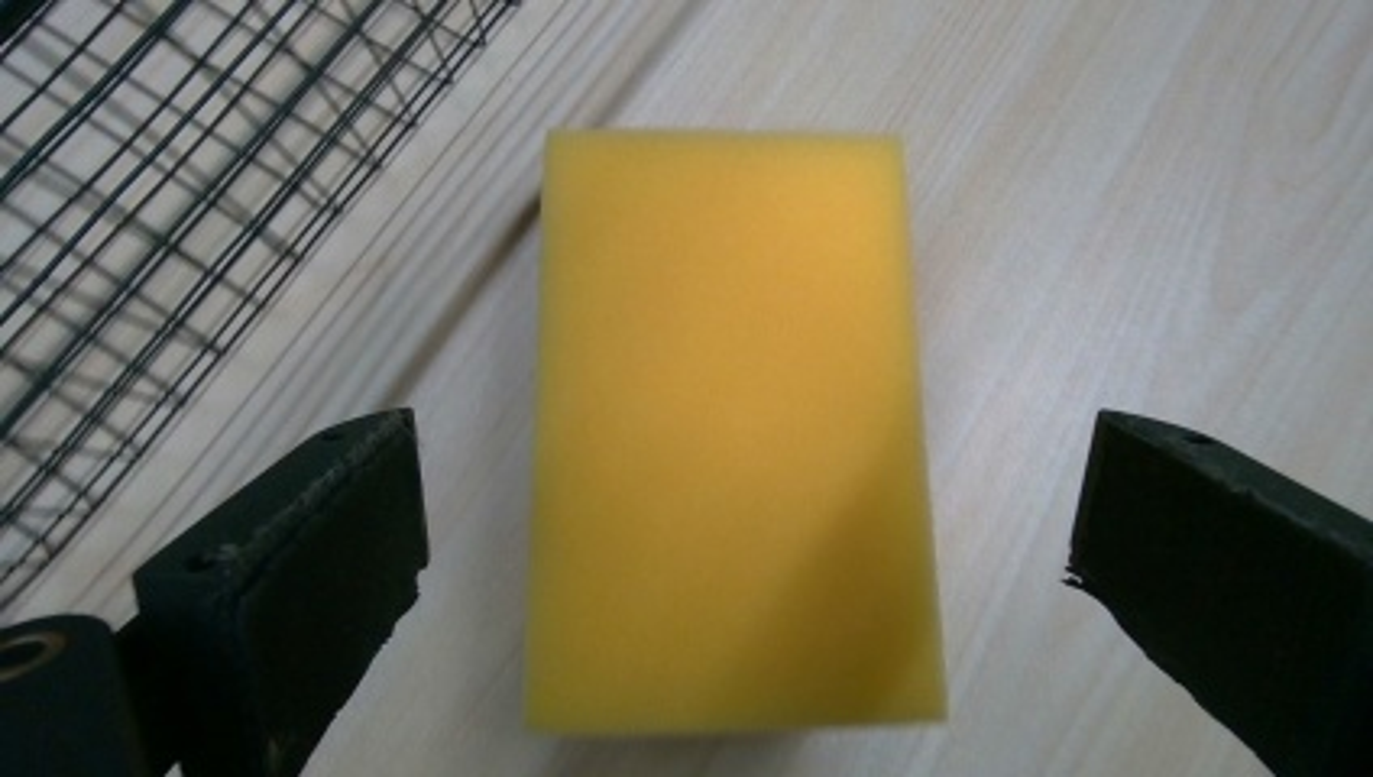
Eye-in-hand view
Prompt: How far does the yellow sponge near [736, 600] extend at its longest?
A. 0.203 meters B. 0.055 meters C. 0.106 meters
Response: C

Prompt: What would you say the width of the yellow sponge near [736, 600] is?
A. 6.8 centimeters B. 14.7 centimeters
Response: A

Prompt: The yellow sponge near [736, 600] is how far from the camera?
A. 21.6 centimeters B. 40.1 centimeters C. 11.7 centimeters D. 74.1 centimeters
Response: C

